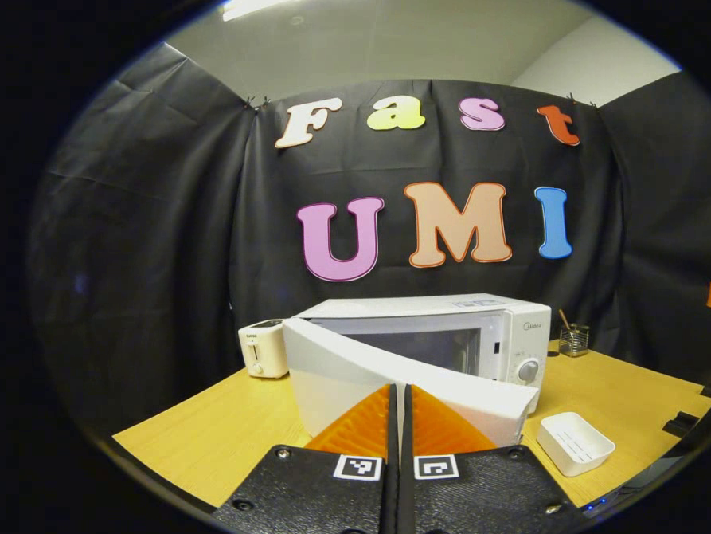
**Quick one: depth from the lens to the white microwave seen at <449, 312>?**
13.5 inches

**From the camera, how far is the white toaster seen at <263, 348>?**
25.2 inches

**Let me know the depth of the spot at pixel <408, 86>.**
33.9 inches

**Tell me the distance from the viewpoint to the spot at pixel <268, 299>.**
35.2 inches

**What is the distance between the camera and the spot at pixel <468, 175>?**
29.4 inches

